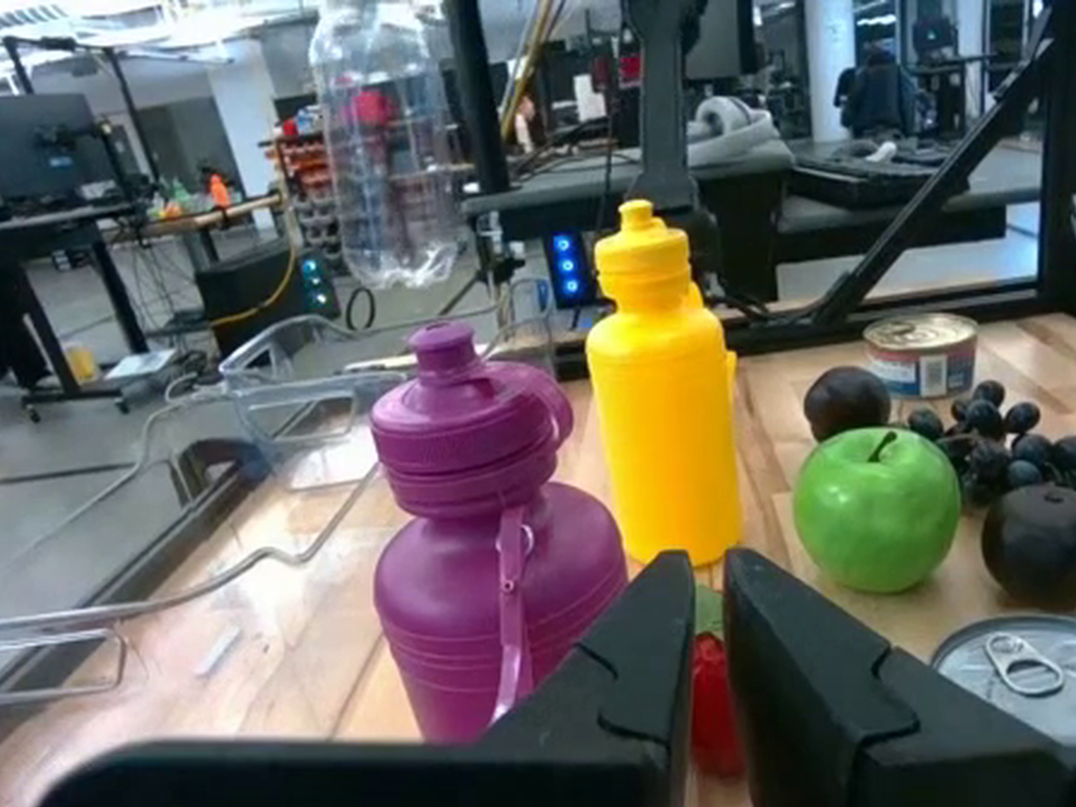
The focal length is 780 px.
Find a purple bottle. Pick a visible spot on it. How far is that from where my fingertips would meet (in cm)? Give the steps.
Where the fingertips would meet: pixel (709, 577), depth ≈ 11.0 cm
Purple bottle: pixel (492, 543), depth ≈ 20.0 cm
Forward = object depth - fingertip depth = 20.0 - 11.0 = 9.0 cm
Right of the fingertips ≈ -4.7 cm
Down from the fingertips ≈ 0.7 cm
Straight-line distance = √(forward² + right² + down²) = √(9.0² + (-4.7)² + 0.7²) = 10.2 cm
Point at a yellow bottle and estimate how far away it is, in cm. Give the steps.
Location: (663, 384)
Edge pixels: (634, 204), (697, 562)
Span in pixels = √((697 - 634)² + (562 - 204)²) = 364 px
True span ≈ 19.5 cm
Depth = focal length × true span / span in pixels = 780 × 19.5 / 364 = 41.8 cm
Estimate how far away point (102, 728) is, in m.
0.384
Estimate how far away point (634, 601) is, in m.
0.086
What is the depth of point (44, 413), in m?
4.252
